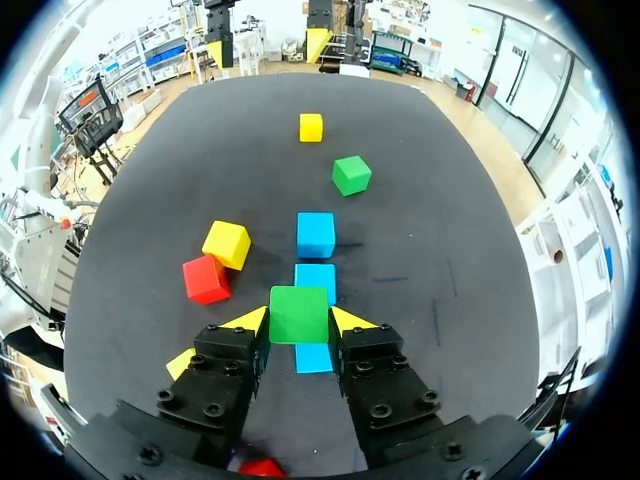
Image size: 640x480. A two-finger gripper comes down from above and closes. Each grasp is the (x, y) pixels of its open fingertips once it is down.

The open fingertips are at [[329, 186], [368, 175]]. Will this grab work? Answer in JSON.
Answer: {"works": true}

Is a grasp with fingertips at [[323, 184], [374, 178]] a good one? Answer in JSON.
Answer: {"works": true}

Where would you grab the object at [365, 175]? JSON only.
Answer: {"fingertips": [[330, 161], [371, 202]]}

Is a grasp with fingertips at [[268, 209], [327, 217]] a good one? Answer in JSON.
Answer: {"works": false, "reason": "slips"}

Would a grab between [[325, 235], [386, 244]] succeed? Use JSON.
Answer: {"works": false, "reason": "finger_hits_object"}

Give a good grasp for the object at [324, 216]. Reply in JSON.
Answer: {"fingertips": [[285, 240], [342, 240]]}

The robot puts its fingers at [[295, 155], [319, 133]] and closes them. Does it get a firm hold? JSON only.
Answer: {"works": false, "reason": "finger_hits_object"}

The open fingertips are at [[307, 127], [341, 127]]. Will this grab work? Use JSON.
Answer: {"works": false, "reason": "finger_hits_object"}

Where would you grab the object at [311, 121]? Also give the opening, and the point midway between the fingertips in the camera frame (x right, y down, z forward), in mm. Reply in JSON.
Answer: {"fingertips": [[293, 132], [328, 132]], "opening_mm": 51, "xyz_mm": [7, -143, 277]}

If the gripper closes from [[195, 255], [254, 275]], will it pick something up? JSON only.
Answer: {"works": true}

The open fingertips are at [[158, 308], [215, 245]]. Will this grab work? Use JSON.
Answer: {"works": false, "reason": "finger_hits_object"}

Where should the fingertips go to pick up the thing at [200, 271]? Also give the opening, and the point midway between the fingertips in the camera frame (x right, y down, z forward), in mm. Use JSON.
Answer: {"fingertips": [[193, 258], [248, 278]], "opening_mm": 61, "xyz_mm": [-79, 32, 178]}

